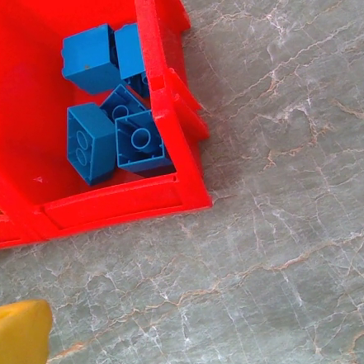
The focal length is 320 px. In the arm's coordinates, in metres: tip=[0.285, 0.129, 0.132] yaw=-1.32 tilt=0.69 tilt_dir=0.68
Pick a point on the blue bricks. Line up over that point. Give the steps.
Blue bricks: at (109, 125)
Where the gripper would land: (274, 280)
Error right in the picture ≈ -0.099 m
Error up in the picture ≈ 0.100 m
Picture right, in the arm's axes = (cos(yaw), sin(yaw)) = (cos(-1.32), sin(-1.32)) = (0.248, -0.969)
Picture up, in the arm's axes = (-sin(yaw), cos(yaw)) = (0.969, 0.248)
Move = error right × picture right + error up × picture up = -0.099 × (0.248, -0.969) + 0.100 × (0.969, 0.248) = (0.072, 0.121) m
New position = tip + move = (0.285, 0.129) + (0.072, 0.121) = (0.357, 0.250) m
Distance to move = √(0.072² + 0.121²) = 0.141 m
Lined up before the move (within 0.02 m)? 0.141 ≥ 0.02, so no
